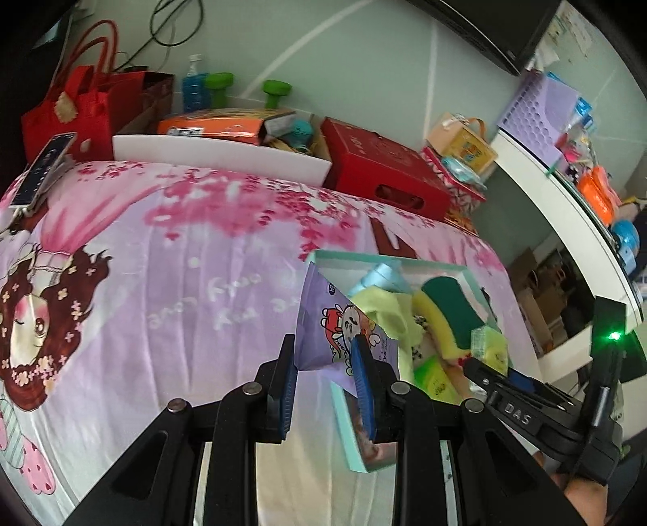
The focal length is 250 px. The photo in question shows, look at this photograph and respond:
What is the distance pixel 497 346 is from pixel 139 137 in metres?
0.561

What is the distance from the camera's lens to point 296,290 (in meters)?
0.266

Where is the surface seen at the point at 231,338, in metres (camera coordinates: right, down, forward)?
(-0.081, 0.054, 0.208)

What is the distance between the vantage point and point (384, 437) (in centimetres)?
6.6

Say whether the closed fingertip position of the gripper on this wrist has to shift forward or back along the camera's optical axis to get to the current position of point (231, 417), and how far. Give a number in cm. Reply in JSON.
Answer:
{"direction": "back", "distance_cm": 6.7}

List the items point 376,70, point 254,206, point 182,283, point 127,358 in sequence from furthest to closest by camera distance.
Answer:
point 376,70 → point 254,206 → point 182,283 → point 127,358

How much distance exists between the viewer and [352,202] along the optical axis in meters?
0.411

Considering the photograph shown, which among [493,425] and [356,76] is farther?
[356,76]

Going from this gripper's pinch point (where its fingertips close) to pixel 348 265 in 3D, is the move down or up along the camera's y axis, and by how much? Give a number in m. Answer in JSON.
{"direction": "up", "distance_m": 0.051}

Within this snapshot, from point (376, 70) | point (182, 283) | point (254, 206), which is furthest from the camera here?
point (376, 70)

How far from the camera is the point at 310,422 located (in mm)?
187

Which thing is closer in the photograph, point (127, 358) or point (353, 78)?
point (127, 358)

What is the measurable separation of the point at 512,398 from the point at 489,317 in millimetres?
268

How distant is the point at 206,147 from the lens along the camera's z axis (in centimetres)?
32.7

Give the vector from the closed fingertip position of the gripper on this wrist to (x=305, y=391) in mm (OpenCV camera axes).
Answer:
(-15, 64, 73)

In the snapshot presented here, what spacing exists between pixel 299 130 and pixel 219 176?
289 mm

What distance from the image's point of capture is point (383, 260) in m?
0.311

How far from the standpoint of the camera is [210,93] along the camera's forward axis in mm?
432

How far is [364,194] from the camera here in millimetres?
504

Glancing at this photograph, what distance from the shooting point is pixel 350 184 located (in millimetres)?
481

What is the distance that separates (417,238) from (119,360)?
1.494 feet

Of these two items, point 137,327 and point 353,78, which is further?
point 353,78

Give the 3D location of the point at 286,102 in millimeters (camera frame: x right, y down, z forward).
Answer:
(-93, -466, 536)

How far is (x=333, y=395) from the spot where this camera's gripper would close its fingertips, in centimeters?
10.6

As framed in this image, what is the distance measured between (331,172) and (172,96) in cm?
48.8

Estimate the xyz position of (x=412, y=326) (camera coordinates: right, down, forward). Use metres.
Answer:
(0.087, 0.046, 0.226)

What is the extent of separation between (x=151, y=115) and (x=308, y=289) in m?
0.573
